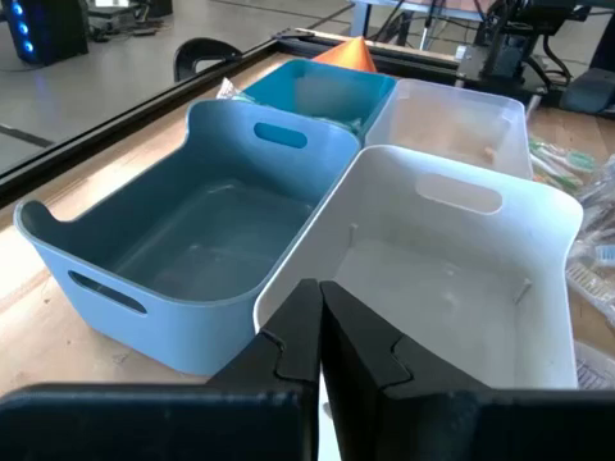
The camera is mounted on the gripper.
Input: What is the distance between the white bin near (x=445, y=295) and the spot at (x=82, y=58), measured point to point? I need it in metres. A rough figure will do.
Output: 3.63
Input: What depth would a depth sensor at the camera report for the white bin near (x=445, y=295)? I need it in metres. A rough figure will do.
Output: 0.30
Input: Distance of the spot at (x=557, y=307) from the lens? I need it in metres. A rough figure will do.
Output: 0.23
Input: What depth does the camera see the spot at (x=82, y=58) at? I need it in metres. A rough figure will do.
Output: 3.10
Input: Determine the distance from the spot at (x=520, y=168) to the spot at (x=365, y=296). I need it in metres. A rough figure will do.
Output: 0.17
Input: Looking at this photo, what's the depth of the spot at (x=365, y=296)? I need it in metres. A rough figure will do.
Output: 0.29
